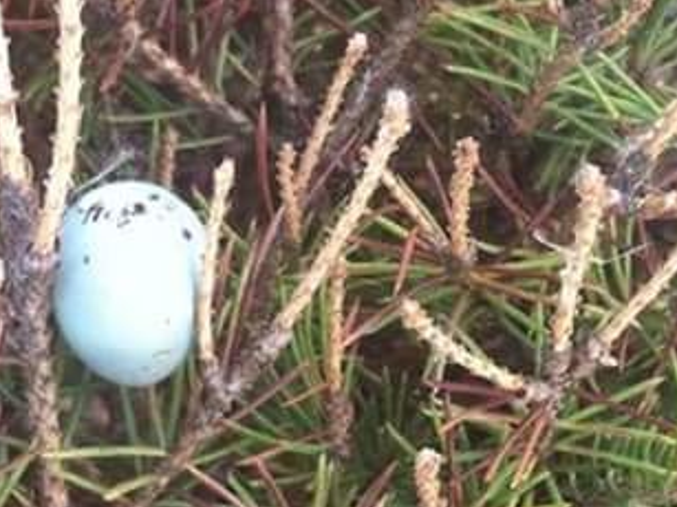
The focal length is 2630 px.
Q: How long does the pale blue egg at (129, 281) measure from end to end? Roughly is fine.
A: About 2 centimeters, I think.
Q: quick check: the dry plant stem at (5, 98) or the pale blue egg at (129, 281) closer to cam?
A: The dry plant stem, I think.
